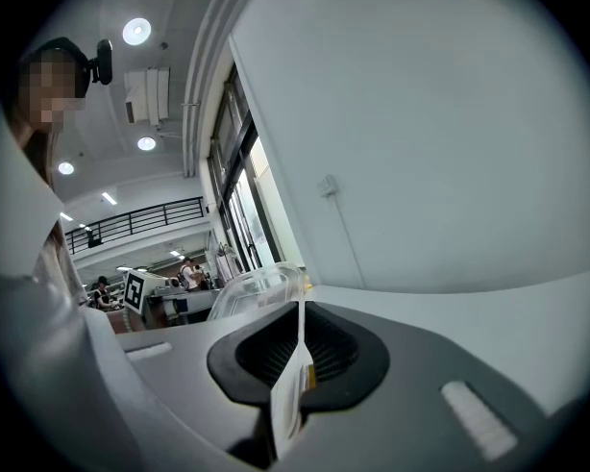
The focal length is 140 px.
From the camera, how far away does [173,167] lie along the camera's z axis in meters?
4.096

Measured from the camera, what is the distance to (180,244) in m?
4.226

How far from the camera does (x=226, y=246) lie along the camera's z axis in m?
3.022

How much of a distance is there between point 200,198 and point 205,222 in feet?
3.150

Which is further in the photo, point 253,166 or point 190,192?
point 190,192

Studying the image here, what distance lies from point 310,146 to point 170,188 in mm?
5787

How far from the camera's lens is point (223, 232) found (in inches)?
151.74

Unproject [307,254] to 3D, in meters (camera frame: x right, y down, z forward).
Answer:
(0.074, 0.114, 0.890)

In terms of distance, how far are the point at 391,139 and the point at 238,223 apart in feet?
8.925

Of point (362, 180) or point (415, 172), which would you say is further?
point (362, 180)

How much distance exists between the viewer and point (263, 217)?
6.180ft

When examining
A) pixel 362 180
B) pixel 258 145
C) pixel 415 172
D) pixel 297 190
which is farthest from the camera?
pixel 258 145

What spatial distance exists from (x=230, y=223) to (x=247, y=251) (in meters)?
0.976

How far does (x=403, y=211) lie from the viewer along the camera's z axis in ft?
1.417

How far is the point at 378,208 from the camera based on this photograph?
503 millimetres

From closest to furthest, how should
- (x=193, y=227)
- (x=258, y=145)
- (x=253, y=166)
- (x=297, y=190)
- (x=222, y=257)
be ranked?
(x=297, y=190), (x=258, y=145), (x=253, y=166), (x=222, y=257), (x=193, y=227)

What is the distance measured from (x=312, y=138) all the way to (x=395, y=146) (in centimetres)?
40.6

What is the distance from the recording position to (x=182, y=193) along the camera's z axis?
13.999ft

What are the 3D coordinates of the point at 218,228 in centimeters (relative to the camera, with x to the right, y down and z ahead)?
(-215.8, -20.7, 381.6)

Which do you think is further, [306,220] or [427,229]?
[306,220]

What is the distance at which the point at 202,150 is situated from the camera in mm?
3647

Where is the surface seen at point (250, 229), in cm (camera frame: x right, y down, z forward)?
(-77.1, -11.4, 242.8)

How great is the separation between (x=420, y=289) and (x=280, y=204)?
145.7cm
